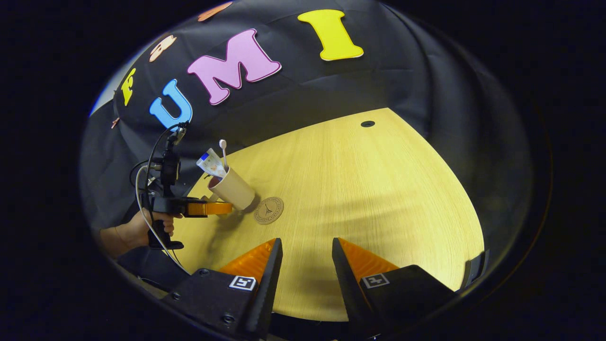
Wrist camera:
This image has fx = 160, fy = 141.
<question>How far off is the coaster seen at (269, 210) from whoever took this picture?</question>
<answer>14.5 inches.</answer>
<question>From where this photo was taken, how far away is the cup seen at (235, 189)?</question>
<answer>13.0 inches.</answer>
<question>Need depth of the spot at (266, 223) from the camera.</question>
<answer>13.3 inches.</answer>
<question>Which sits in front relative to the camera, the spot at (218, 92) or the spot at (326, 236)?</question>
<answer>The spot at (326, 236).</answer>
